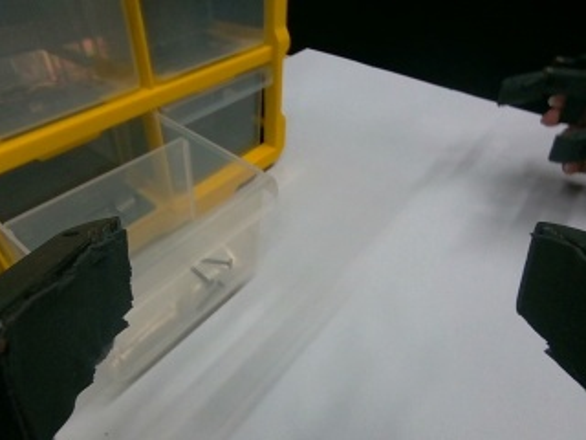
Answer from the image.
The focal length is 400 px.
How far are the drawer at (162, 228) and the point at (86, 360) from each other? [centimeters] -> 21 centimeters
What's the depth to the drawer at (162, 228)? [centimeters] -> 28 centimeters
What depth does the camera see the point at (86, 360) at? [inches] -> 3 inches
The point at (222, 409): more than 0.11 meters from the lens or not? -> yes
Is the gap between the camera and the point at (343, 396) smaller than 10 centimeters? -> no
